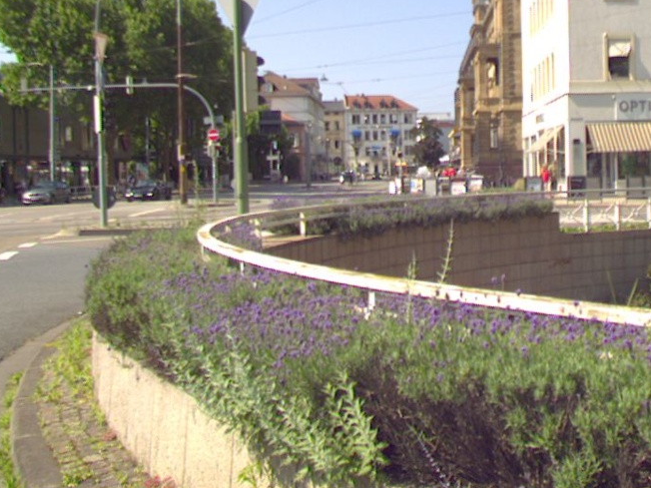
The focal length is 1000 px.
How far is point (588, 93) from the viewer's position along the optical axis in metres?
42.7

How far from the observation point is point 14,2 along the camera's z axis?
264 ft

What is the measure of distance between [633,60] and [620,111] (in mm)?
2274

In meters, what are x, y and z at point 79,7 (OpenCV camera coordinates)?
(-19.32, -18.36, 80.70)

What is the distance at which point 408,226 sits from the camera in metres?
17.1

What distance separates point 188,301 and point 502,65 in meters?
65.2

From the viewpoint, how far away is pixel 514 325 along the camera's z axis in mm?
21501

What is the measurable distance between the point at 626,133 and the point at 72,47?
5127 cm

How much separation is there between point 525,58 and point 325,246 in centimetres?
4746

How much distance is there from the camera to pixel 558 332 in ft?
68.6

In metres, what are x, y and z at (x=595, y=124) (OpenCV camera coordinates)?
(11.99, -5.13, 42.82)

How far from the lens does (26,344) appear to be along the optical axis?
951 centimetres

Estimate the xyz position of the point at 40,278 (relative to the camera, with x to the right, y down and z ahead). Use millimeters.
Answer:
(-4263, 489, 15703)

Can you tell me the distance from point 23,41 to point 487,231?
69.4 meters

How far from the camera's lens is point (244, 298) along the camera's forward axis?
4553 mm

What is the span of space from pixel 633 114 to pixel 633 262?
22.9 m

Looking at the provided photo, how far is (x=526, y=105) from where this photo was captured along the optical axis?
195 ft

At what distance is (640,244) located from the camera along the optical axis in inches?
854
